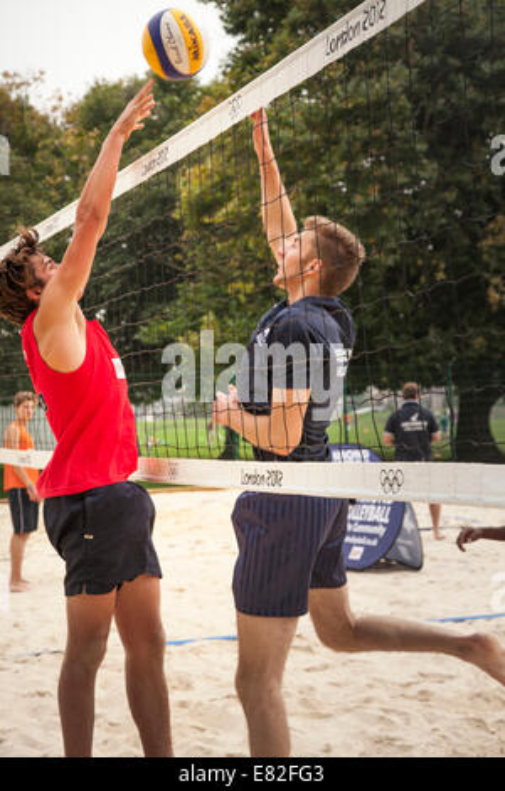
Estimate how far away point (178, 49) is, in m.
3.410
